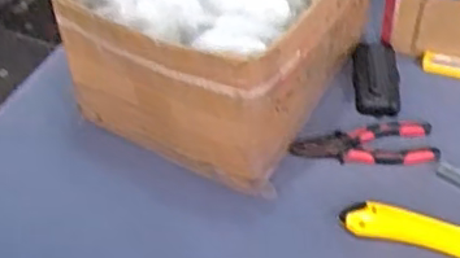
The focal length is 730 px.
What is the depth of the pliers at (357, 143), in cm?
80.6
